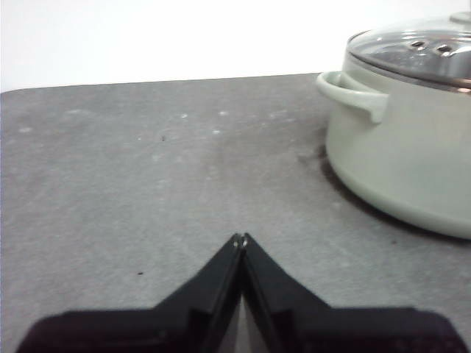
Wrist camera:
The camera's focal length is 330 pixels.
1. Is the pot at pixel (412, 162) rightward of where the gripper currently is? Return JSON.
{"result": true}
